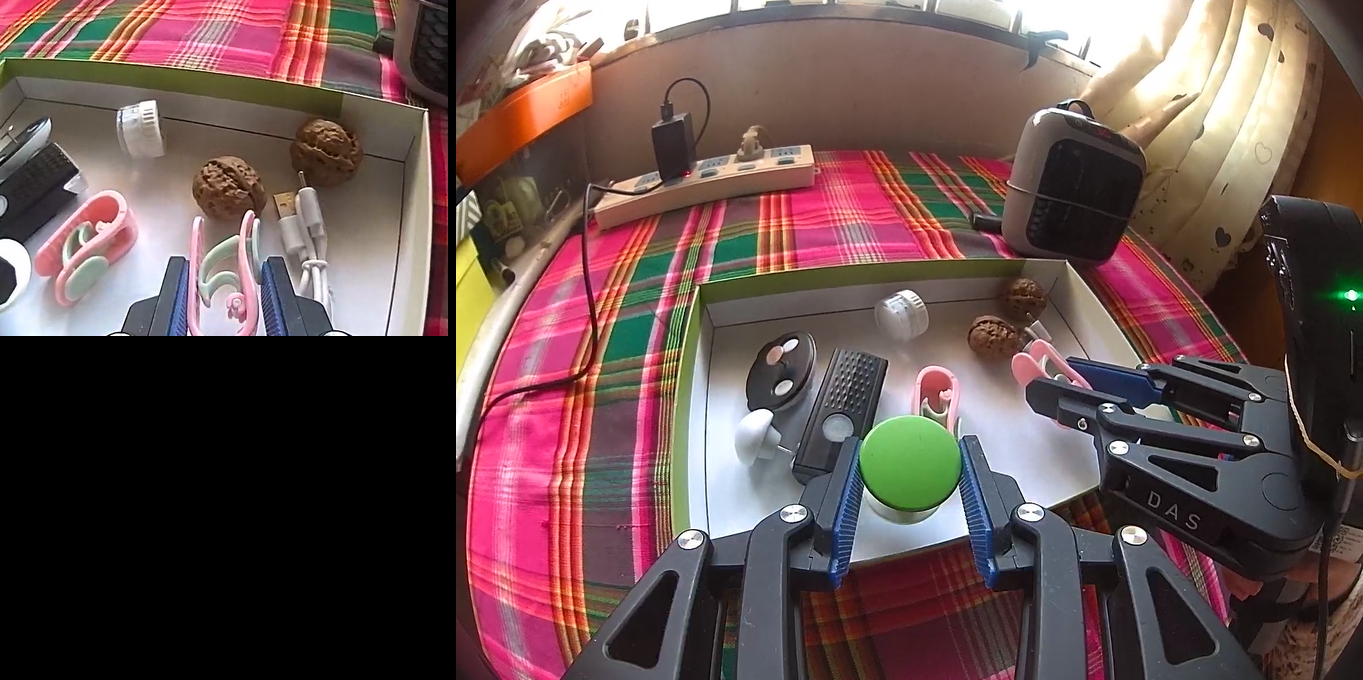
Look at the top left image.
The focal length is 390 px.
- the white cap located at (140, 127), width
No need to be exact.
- I'd estimate 2 centimeters.
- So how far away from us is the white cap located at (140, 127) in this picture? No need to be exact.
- The depth is 17 centimeters.
